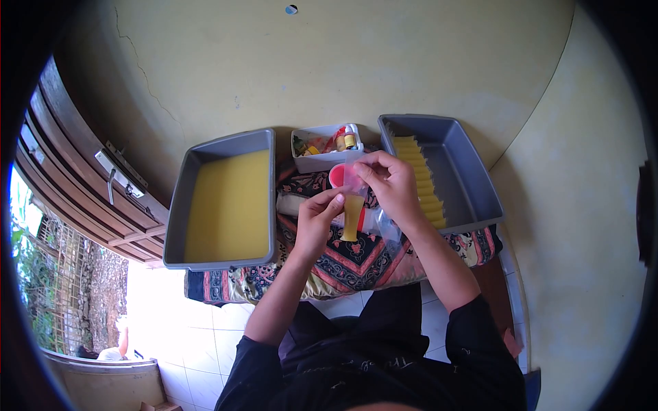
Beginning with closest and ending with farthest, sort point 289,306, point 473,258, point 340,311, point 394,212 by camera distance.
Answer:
1. point 394,212
2. point 289,306
3. point 473,258
4. point 340,311

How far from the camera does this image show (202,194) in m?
0.529

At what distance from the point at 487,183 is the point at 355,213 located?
45.4 cm

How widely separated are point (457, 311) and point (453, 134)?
57.8 cm

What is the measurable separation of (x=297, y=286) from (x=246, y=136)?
44.1 centimetres

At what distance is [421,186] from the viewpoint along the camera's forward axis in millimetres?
557

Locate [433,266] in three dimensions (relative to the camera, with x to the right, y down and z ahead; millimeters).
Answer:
(168, 87, 311)

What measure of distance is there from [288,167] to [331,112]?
213 millimetres

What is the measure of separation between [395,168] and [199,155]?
59.9 cm

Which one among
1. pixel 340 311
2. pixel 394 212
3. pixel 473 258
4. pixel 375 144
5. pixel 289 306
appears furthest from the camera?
pixel 340 311

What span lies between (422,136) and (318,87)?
0.384 metres

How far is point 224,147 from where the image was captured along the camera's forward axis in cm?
55.1

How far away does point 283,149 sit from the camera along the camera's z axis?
2.116ft

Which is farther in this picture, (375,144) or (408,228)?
(375,144)

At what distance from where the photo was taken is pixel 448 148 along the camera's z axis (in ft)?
2.120

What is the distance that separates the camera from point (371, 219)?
1.772 feet

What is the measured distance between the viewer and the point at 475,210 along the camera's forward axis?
0.554m

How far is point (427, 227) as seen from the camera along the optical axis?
0.287 m

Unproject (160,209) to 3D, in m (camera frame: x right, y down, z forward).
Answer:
(-0.676, -0.017, 0.626)

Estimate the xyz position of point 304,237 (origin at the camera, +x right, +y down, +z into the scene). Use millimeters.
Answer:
(-44, 38, 328)

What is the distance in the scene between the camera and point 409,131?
0.615 metres

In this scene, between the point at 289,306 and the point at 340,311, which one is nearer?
the point at 289,306
